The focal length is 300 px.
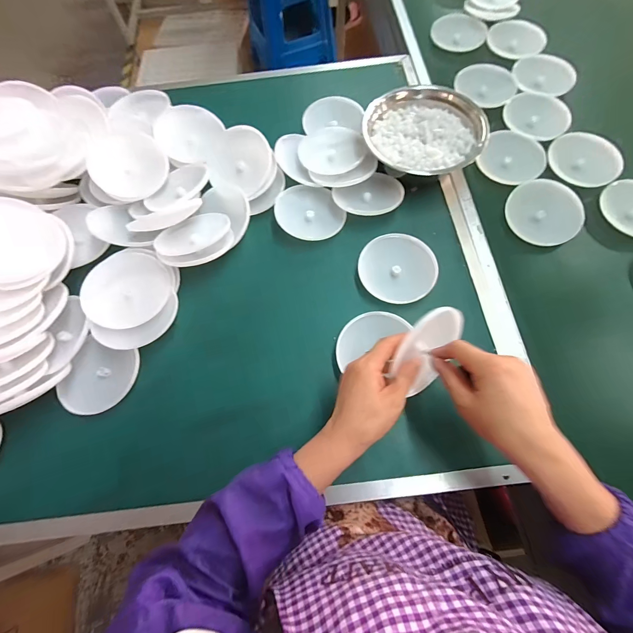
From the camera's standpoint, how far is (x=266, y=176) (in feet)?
1.629

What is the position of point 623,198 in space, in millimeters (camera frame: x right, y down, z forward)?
(507, -195, 504)

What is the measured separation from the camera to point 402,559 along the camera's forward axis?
0.288 metres

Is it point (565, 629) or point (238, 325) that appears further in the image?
point (238, 325)

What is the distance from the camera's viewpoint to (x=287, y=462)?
0.288 m

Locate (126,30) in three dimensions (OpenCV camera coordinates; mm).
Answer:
(-1072, -1611, 1716)

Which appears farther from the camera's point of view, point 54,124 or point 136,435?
point 54,124

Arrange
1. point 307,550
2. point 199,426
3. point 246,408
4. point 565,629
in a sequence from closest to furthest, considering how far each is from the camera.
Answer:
1. point 565,629
2. point 307,550
3. point 199,426
4. point 246,408

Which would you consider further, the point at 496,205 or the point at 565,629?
the point at 496,205

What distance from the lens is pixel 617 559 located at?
23.8cm

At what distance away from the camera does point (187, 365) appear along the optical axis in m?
0.473

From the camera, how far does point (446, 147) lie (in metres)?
0.491

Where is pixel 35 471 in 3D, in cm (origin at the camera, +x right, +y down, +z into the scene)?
(-34.5, 19.0, 37.4)

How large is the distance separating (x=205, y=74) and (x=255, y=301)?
176.3cm

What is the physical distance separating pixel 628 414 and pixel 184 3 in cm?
285.3

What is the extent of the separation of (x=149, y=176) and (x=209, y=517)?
49.8 centimetres

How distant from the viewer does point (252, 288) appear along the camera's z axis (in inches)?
20.89

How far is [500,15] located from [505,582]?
3.343 feet

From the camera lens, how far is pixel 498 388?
0.862 ft

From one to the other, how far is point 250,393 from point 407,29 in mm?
825

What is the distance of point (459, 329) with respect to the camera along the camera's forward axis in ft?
1.173

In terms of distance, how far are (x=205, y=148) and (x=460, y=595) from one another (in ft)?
2.088

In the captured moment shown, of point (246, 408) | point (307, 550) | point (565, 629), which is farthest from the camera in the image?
point (246, 408)
